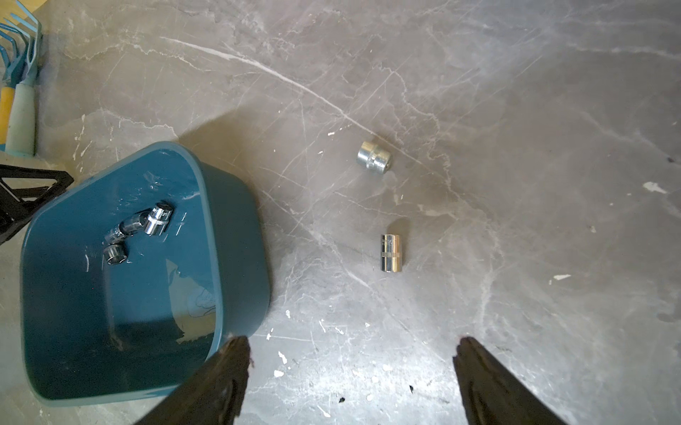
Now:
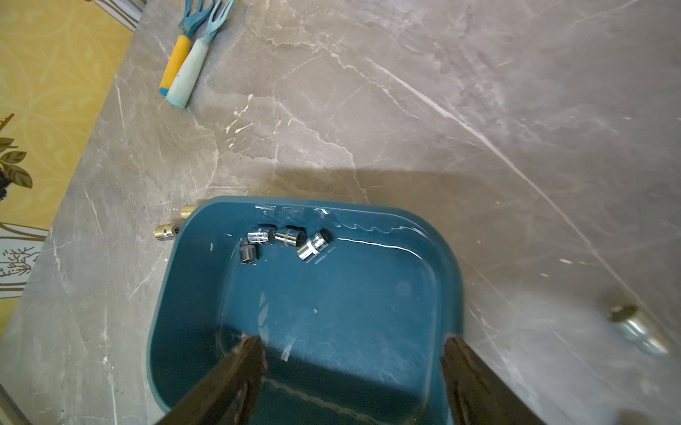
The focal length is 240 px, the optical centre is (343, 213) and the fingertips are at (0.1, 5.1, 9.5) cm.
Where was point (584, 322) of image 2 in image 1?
[352, 174]
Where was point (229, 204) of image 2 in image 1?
[59, 210]
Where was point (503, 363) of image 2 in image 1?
[312, 236]
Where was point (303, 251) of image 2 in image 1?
[149, 226]
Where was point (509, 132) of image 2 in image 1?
[273, 49]
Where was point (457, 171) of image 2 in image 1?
[247, 101]
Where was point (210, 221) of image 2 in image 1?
[55, 236]
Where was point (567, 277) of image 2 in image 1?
[334, 146]
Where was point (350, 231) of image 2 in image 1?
[179, 190]
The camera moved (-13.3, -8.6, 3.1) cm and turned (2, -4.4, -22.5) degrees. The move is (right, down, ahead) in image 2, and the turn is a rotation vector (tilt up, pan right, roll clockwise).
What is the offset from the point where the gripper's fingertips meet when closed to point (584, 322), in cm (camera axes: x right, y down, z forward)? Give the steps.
Same point in image 1: (352, 174)
Lens distortion: small
With the camera's turn undone = (352, 174) rotated by (-2, 4.4, 22.5) degrees = (383, 192)
Disparity in x = 383 - 584 = -201 px
Pixels from centre = 383 - 343 = 40 px
Depth = (focal length * move right - pixels from centre * move ahead) / disparity = (240 * (-13.3) - 40 * 3.1) / (-201) = (-3192 - 124) / (-201) = -3316 / (-201) = 16.5 cm
Right of the camera ≈ 16.6 cm
Down from the camera ≈ 7.1 cm
Offset = (right, down, depth) - fingertips = (16.6, 7.1, 16.5) - (0.1, 5.1, 9.5) = (16.5, 2.0, 7.0) cm
Would the fingertips close on that exact spot? no
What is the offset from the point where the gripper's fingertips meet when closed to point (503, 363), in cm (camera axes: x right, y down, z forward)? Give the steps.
Same point in image 1: (312, 236)
Lens distortion: small
With the camera's turn undone = (312, 236) rotated by (-2, 4.4, 22.5) degrees = (322, 234)
Disparity in x = 322 - 503 = -181 px
Pixels from centre = 322 - 343 = -21 px
Depth = (focal length * move right - pixels from centre * move ahead) / disparity = (240 * (-13.3) - (-21) * 3.1) / (-181) = (-3192 - (-65.1)) / (-181) = -3126.9 / (-181) = 17.3 cm
Right of the camera ≈ 11.6 cm
Down from the camera ≈ 10.2 cm
Offset = (right, down, depth) - fingertips = (11.6, 10.2, 17.3) - (0.1, 5.1, 9.5) = (11.5, 5.1, 7.8) cm
Would the fingertips close on that exact spot? no
